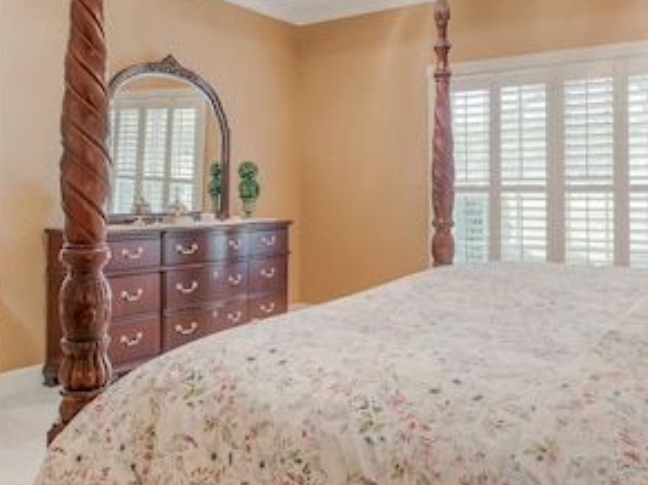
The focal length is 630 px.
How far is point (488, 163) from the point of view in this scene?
456 cm

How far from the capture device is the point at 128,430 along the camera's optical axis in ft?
4.03

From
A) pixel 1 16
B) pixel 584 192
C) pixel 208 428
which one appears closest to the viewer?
pixel 208 428

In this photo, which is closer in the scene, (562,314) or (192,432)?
(192,432)

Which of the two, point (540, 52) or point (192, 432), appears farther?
point (540, 52)

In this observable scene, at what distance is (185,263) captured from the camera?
3.99 m

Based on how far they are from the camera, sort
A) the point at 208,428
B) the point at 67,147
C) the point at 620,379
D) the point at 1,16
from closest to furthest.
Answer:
the point at 620,379 < the point at 208,428 < the point at 67,147 < the point at 1,16

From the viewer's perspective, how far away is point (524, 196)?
442 centimetres

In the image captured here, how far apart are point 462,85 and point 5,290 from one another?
3334 mm

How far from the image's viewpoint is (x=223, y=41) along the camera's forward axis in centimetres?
479

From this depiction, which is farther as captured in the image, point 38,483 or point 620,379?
point 38,483

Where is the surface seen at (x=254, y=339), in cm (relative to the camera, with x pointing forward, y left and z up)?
(135, 14, -20)

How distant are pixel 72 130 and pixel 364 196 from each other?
3.81 metres

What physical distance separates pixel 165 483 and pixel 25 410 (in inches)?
103

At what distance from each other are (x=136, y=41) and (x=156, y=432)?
355 cm

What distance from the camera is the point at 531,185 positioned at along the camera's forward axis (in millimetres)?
4391

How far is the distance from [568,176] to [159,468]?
372 centimetres

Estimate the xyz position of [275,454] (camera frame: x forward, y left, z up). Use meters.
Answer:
(1.05, 0.08, -0.34)

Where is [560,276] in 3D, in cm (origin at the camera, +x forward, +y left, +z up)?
(223, -83, -11)

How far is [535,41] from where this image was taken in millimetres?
4315

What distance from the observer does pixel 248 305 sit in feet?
14.7

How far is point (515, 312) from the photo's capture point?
1671mm

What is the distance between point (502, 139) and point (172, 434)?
383cm
